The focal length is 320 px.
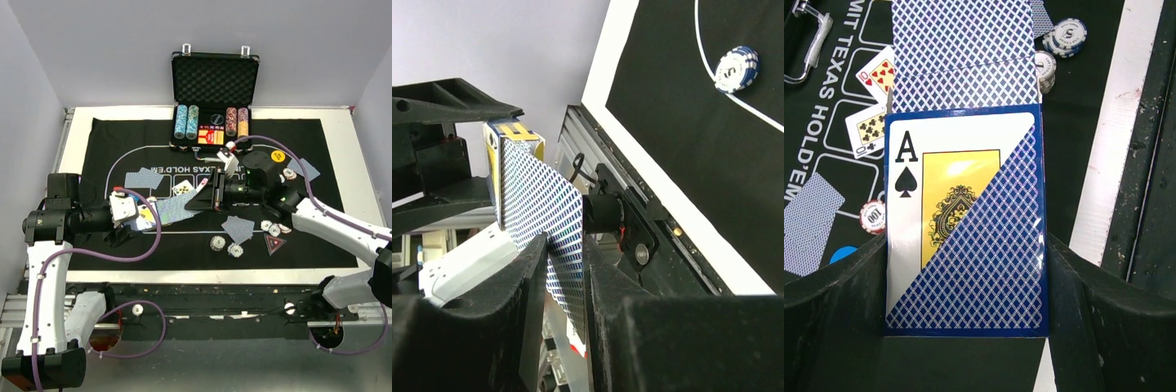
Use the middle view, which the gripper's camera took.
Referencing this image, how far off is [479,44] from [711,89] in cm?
40.8

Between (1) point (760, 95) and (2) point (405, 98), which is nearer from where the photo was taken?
(2) point (405, 98)

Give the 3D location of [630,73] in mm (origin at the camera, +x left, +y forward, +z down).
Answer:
(-66, 495, -189)

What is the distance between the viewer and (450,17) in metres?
0.511

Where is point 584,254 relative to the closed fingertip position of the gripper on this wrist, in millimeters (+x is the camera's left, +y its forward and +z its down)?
(-10, -29, 2)

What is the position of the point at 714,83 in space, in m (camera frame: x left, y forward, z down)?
(-0.139, 0.356, -0.123)

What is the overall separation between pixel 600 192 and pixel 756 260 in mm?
300

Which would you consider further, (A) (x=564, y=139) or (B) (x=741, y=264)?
(A) (x=564, y=139)

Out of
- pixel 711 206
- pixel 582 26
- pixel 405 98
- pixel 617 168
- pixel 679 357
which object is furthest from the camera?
pixel 582 26

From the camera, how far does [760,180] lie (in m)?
0.311

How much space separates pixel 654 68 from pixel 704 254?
0.846 ft

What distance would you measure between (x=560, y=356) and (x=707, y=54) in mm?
729

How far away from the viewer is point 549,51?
0.608 metres

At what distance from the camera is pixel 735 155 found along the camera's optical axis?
0.335 meters

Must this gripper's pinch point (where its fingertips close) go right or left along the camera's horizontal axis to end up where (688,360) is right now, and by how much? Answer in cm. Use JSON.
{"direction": "right", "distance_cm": 2.1}

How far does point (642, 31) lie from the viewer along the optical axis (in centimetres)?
46.6

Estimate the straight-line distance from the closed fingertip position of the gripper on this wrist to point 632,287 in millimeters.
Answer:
67

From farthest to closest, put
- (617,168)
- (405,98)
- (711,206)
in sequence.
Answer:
(617,168) > (711,206) > (405,98)

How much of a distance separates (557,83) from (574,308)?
1.931 ft

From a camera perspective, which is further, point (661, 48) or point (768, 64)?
point (661, 48)

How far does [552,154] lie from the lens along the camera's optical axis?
773mm

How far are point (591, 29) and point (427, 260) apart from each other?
2.270 m

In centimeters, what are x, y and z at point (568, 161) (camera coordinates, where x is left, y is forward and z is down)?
(4.5, 71.8, -7.6)

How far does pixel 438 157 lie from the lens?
27.0cm

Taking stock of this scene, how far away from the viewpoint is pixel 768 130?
0.992 ft

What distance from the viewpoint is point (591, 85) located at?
607 mm

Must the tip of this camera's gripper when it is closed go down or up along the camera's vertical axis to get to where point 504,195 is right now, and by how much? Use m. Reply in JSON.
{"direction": "up", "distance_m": 0.021}
